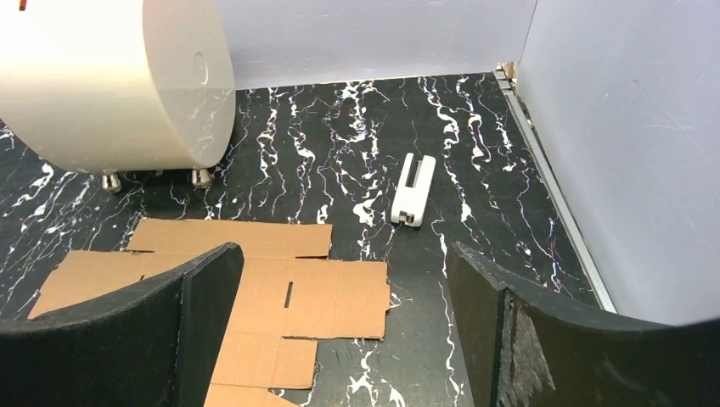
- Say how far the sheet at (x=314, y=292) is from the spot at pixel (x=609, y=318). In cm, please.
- 34.9 centimetres
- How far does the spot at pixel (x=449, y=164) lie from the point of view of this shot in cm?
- 50.8 centimetres
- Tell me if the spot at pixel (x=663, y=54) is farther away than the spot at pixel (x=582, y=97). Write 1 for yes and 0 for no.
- 0
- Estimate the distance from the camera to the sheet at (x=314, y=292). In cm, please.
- 39.9 centimetres
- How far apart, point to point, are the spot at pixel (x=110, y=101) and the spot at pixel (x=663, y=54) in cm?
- 51.6 centimetres
